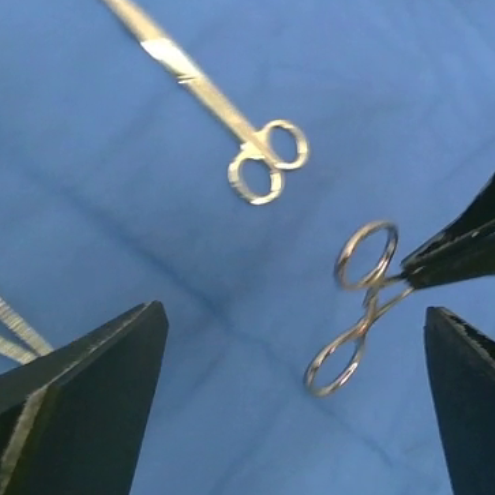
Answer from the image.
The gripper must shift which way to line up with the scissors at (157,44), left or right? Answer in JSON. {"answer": "left"}
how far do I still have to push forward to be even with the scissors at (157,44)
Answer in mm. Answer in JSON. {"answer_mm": 157}
